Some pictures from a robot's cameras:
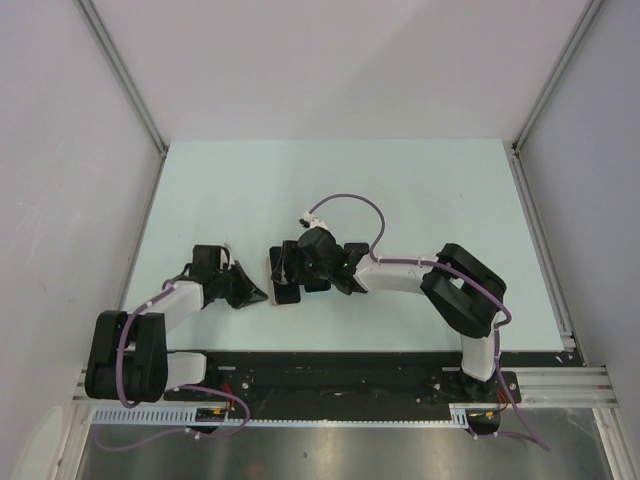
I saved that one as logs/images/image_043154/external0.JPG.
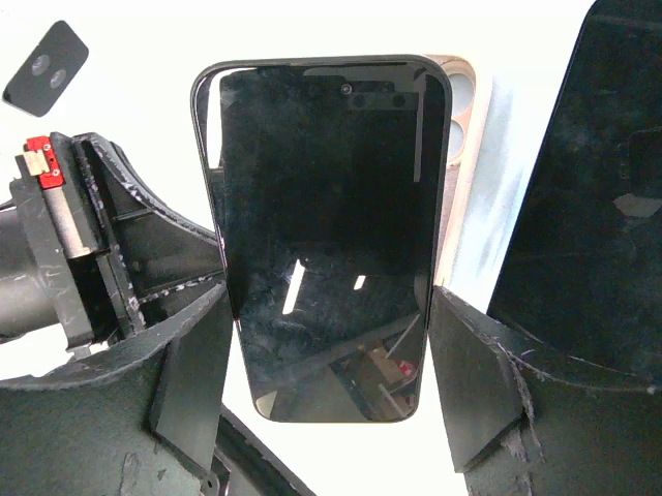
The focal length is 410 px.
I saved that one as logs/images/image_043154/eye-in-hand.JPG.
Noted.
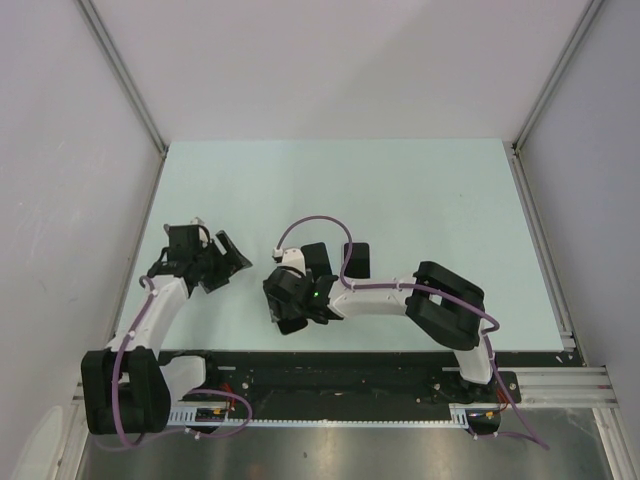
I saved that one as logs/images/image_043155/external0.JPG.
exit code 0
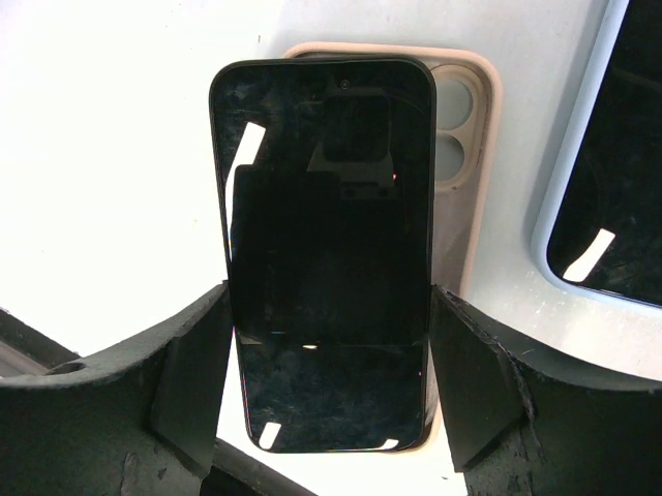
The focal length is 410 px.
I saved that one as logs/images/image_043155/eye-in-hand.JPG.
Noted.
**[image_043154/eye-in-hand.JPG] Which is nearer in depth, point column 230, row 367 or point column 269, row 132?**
point column 269, row 132

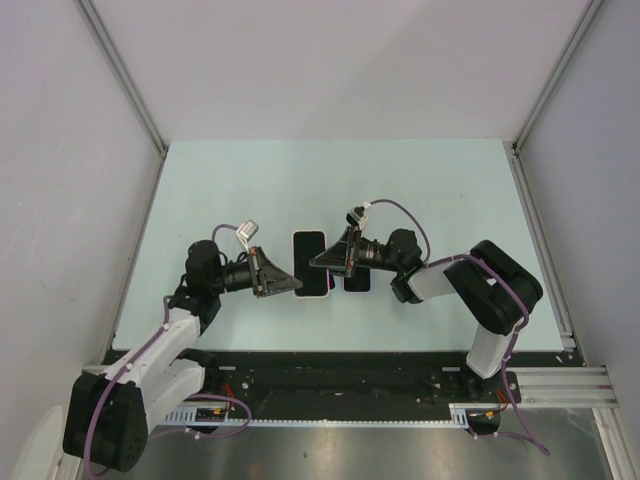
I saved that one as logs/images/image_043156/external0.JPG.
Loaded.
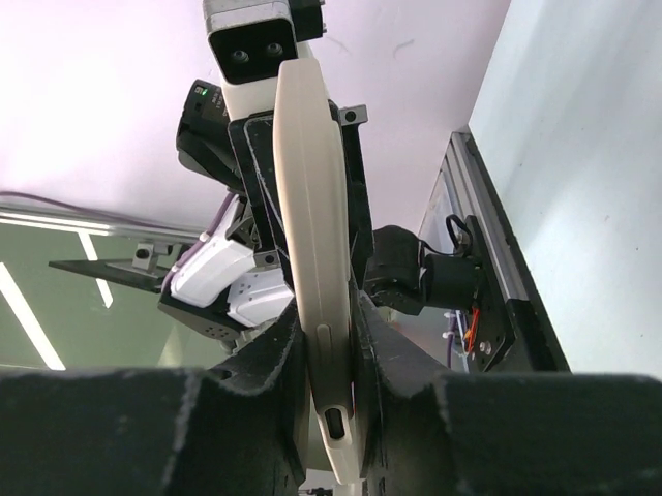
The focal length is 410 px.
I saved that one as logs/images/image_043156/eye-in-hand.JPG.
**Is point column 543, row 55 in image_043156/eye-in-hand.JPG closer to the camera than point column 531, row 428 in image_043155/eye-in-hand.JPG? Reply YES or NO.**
NO

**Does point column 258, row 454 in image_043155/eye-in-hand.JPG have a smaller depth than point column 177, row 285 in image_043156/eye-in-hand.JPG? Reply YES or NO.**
YES

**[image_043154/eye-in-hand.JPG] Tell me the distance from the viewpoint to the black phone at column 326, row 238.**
~12.7 cm

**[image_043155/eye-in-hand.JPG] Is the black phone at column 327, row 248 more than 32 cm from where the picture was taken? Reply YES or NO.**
NO

